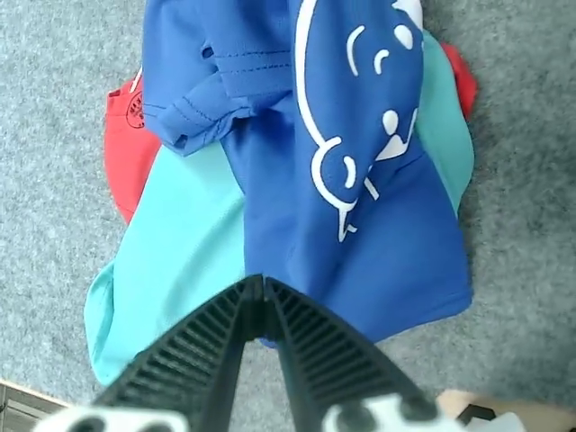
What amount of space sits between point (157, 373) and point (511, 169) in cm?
22.8

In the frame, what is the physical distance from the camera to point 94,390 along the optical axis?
33.0 cm

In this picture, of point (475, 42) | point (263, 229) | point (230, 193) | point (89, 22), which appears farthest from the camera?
point (89, 22)

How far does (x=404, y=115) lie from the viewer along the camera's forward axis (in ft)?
0.56

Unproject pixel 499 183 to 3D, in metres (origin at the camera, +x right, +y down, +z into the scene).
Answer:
(0.125, -0.020, 0.240)

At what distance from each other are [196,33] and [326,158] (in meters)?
0.12

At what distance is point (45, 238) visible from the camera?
34.3 cm

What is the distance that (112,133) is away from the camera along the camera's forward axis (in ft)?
0.99

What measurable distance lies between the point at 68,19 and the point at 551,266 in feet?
1.29

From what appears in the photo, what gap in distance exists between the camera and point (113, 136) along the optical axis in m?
0.30

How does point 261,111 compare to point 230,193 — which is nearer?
point 261,111

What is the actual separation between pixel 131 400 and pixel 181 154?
0.17 m

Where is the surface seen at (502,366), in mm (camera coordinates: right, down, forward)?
(127, 88, 240)

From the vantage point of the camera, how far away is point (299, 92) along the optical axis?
0.497 ft

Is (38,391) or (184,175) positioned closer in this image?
(184,175)

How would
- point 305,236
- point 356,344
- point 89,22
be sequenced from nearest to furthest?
point 356,344 < point 305,236 < point 89,22

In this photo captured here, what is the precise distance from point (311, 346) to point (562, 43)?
0.782 ft

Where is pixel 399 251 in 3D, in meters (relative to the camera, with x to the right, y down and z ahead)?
(0.057, 0.017, 0.205)

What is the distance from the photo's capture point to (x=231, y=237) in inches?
8.78

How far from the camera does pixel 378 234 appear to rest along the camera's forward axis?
0.20m

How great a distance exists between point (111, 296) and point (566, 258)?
0.30 meters

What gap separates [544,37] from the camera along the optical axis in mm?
231

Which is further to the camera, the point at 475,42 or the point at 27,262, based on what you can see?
the point at 27,262
